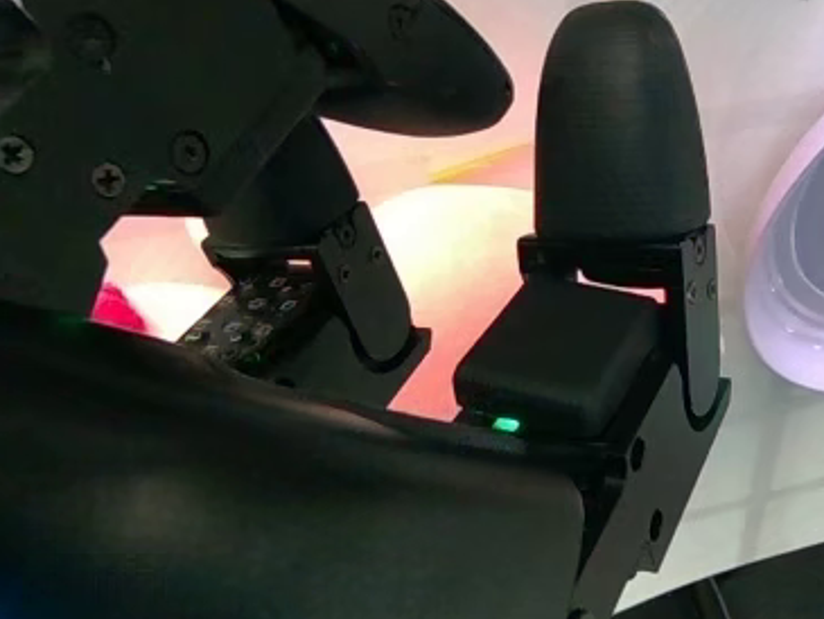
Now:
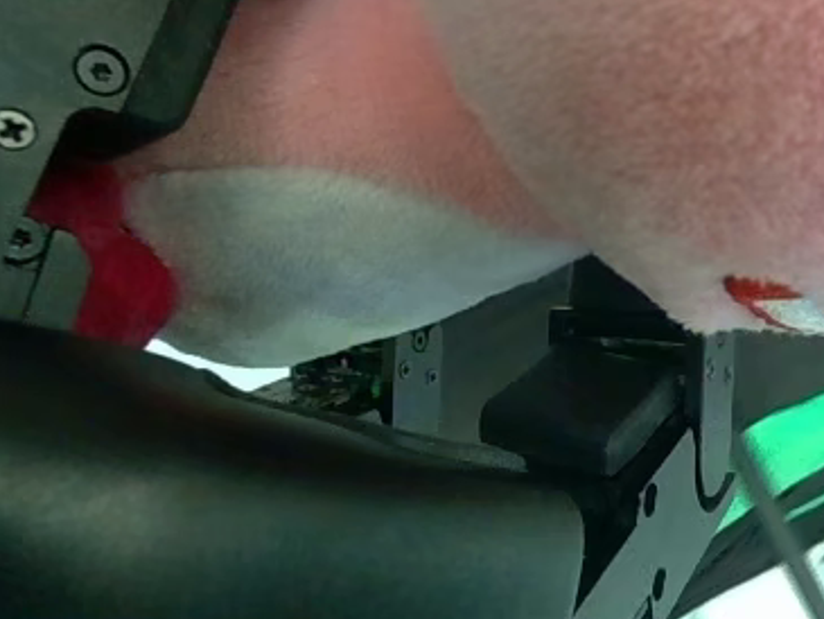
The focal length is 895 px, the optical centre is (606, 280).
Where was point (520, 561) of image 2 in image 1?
on the gripper
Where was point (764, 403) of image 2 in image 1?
out of view
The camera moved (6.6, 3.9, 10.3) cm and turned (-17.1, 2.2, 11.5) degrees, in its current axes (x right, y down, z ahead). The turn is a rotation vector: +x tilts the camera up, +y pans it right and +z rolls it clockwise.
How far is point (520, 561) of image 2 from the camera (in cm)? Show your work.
In image 1: it moves with the camera, so can't triangulate
Depth by eye ≈ 7.7 cm
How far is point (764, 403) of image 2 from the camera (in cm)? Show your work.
In image 1: out of view, so can't triangulate
Depth by eye ≈ 76.3 cm
